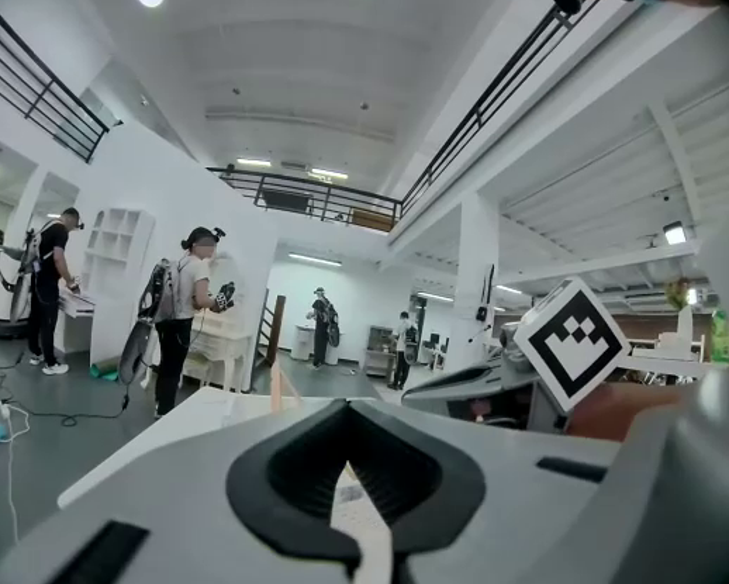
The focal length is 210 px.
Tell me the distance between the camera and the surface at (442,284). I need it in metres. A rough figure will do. 5.0 metres
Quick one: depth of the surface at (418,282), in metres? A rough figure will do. 5.1 metres
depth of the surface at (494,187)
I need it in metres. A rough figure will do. 1.6 metres
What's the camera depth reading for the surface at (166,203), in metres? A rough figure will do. 1.9 metres
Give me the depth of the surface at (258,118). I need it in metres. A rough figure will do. 4.3 metres
